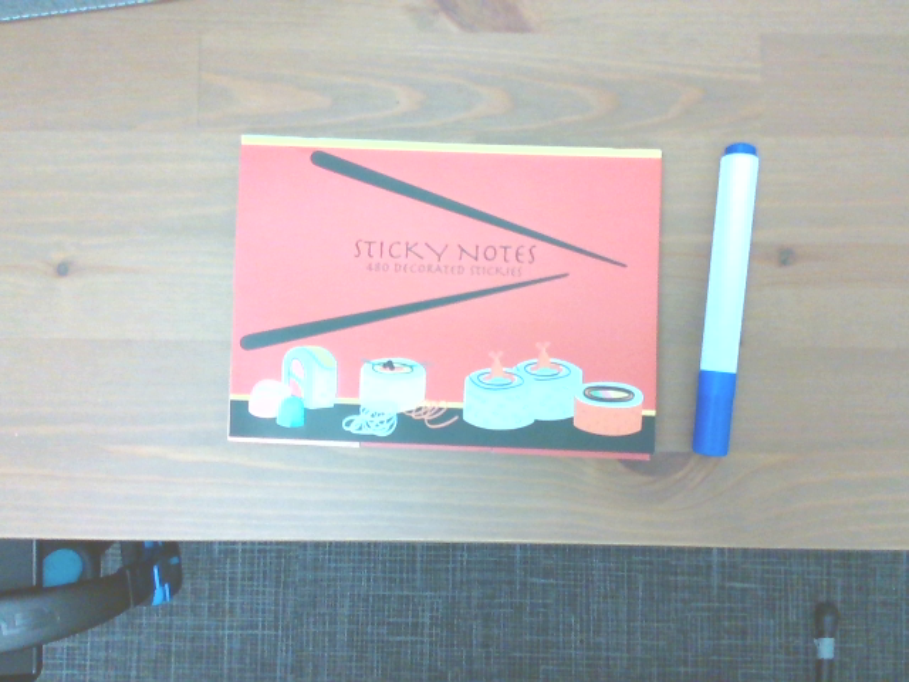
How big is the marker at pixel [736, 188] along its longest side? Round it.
roughly 13 cm
